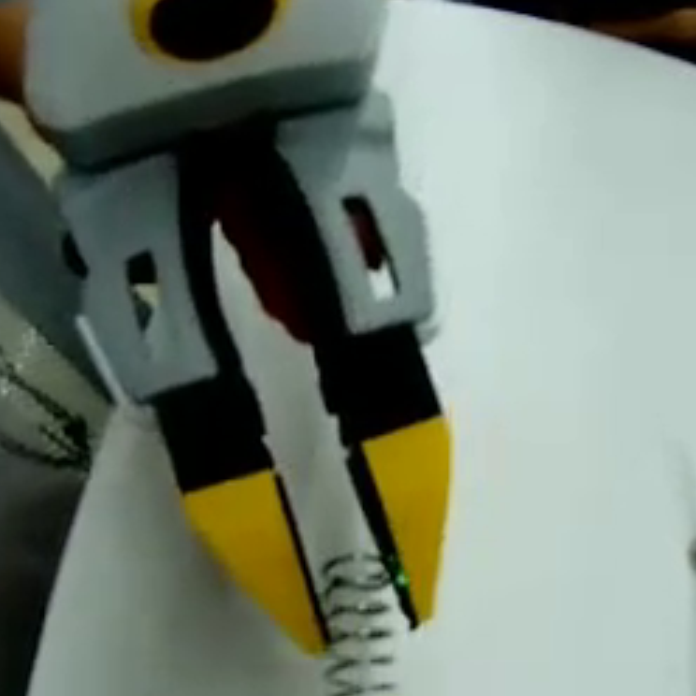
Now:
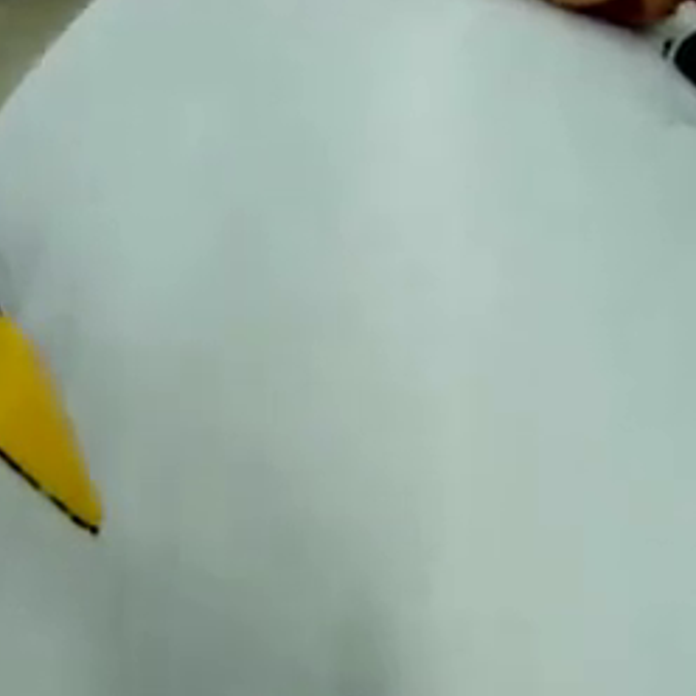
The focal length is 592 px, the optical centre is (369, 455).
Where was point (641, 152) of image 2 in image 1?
out of view
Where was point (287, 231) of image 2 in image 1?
[559, 235]
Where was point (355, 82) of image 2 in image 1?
[566, 140]
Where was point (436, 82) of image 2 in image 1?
[619, 148]
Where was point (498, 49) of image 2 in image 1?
[650, 128]
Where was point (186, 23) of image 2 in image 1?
[412, 69]
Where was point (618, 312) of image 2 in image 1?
out of view
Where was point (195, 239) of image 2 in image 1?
[495, 229]
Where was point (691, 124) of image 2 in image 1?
out of view
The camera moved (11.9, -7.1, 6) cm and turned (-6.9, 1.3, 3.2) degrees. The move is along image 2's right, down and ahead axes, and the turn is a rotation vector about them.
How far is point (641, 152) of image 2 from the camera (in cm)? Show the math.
Same point in image 1: out of view, so can't triangulate
Depth by eye: about 25.2 cm
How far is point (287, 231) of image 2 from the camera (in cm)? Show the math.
Same point in image 1: (559, 235)
Lens distortion: too large to triangulate
Depth by eye: about 21.4 cm
